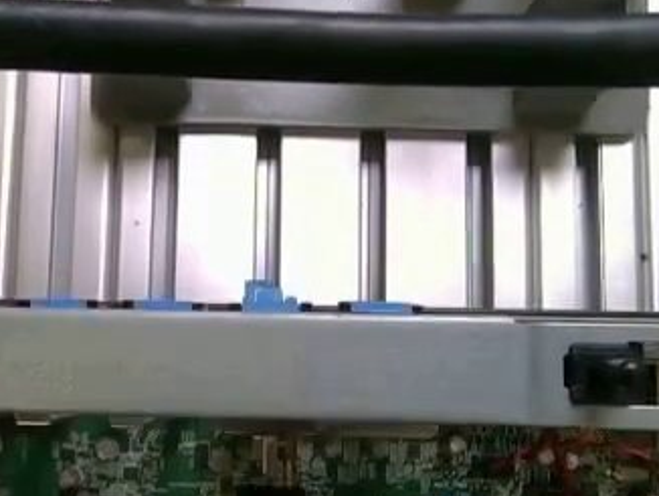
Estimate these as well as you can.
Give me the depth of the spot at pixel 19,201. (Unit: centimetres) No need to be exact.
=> 29 centimetres
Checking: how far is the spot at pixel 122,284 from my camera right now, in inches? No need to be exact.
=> 11 inches
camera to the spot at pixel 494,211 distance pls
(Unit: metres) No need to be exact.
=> 0.31 metres
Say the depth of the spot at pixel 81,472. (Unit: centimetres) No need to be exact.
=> 26 centimetres
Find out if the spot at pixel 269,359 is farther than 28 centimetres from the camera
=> no
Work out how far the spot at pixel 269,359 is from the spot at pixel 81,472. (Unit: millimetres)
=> 170 millimetres
